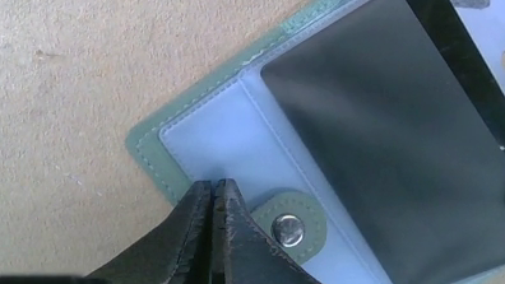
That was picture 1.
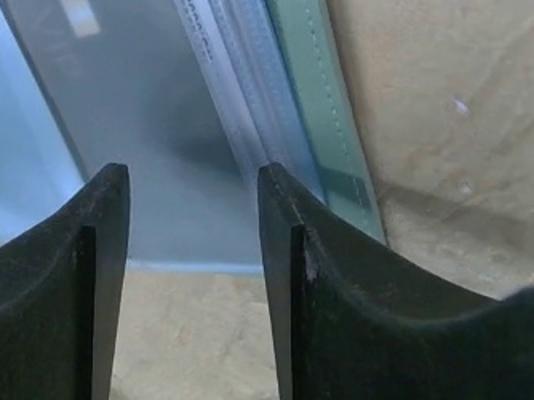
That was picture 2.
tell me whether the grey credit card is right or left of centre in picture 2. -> left
